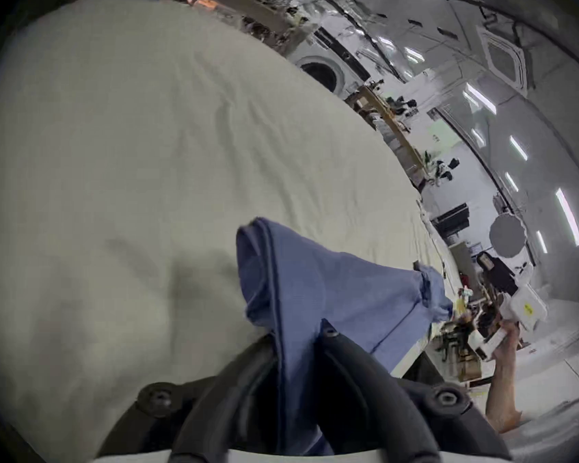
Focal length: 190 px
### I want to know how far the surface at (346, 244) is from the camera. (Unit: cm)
26.0 centimeters

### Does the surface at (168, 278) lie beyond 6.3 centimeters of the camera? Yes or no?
yes

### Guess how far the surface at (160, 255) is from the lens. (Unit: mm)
113 millimeters

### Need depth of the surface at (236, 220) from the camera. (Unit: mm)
164 millimeters

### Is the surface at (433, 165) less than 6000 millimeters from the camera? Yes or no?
yes

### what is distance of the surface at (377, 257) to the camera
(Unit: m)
0.308 meters

